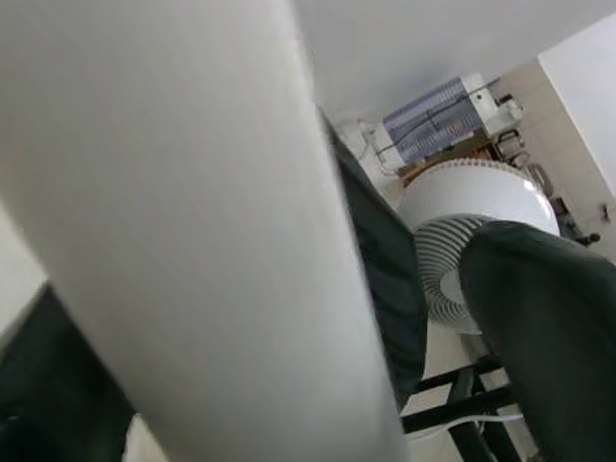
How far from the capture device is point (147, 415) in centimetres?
6.7

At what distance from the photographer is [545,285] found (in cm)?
7.5

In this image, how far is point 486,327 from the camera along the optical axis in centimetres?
9.2

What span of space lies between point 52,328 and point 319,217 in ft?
0.111

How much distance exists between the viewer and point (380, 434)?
7.0cm

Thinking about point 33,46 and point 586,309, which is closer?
point 33,46

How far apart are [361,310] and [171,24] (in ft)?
0.126

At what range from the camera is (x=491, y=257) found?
8.7 cm

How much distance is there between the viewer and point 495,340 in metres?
0.089

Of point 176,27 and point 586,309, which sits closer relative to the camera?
point 176,27

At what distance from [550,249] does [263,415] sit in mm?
48

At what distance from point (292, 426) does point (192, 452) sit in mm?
14

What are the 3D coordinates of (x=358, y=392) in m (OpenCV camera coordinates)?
(0.006, 0.019, 0.065)

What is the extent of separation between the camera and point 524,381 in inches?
3.23

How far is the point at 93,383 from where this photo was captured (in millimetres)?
61

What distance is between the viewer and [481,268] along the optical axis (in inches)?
3.54

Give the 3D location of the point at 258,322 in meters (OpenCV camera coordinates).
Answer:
(-0.005, 0.010, 0.056)

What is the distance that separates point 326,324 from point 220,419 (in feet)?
0.056

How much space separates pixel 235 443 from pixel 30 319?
1.13 inches

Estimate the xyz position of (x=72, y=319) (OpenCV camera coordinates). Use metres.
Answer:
(-0.028, 0.010, 0.061)
